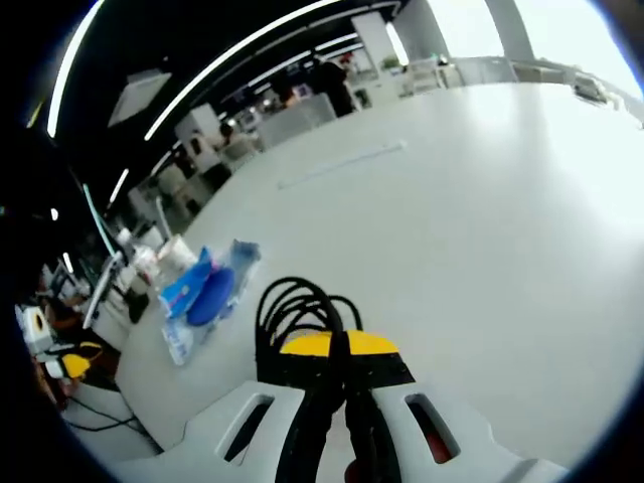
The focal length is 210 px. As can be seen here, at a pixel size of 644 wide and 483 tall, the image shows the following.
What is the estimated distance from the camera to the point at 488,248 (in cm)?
16.0

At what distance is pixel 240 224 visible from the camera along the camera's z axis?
432 mm

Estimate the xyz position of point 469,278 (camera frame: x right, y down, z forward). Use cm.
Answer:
(11.6, 3.6, 15.1)

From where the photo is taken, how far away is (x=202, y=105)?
3.16 meters

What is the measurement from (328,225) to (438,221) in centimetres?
14.4

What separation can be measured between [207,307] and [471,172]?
416mm

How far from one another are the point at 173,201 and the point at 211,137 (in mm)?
1914

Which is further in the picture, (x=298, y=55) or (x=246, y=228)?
(x=298, y=55)

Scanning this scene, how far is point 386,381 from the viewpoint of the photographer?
0.201 feet

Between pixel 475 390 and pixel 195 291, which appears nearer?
pixel 475 390

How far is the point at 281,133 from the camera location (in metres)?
1.02

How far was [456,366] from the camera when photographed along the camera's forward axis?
108 mm

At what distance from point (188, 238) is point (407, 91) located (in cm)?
336.4

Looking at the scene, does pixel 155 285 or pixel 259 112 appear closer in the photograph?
pixel 155 285

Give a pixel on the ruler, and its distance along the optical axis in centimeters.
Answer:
(340, 163), 44.1 centimeters

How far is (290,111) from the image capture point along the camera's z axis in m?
0.98

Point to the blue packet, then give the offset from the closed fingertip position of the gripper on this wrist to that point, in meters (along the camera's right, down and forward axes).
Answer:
[206, 295], offset (-0.197, 0.033, 0.142)

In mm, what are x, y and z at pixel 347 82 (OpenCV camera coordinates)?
(203, -1997, 2237)

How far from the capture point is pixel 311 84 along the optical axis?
7.429 ft
